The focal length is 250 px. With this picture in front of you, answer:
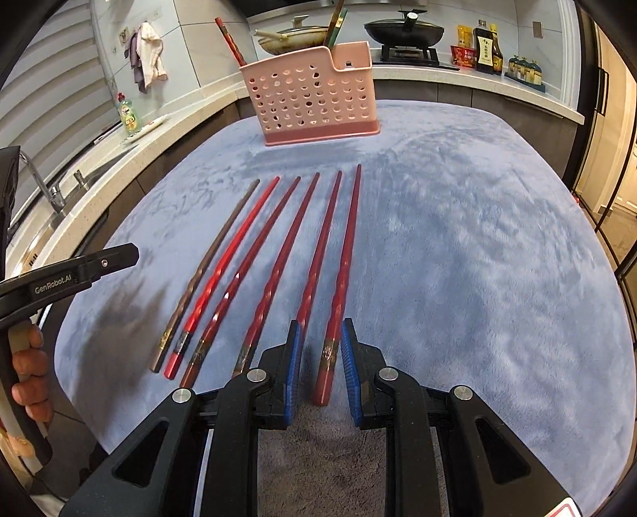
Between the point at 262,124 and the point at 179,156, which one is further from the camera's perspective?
the point at 179,156

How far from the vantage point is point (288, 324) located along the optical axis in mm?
157

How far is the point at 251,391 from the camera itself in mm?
69

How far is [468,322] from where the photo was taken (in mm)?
130

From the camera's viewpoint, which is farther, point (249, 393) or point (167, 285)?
point (167, 285)

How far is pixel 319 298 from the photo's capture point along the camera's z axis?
164 millimetres

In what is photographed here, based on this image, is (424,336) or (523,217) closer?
(424,336)

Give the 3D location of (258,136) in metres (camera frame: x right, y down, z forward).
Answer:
(-0.116, -0.249, 0.411)

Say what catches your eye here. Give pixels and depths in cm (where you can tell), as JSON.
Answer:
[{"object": "white kitchen counter", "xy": [457, 75]}, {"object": "blue-grey plush cloth", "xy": [457, 247], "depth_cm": 16.7}, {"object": "brown stick", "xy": [333, 24]}, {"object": "black wok", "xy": [404, 28]}]

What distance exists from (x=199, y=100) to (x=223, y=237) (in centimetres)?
83.8

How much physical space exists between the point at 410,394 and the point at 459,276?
11.4 cm

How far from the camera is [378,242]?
185mm

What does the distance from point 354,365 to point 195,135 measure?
710mm

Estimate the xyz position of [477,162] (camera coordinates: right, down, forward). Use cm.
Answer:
(19.3, -12.9, 23.7)

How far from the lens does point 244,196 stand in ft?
0.88

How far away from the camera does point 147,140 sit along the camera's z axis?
443 millimetres

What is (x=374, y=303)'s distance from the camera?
0.506 feet

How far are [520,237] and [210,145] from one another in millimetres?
567
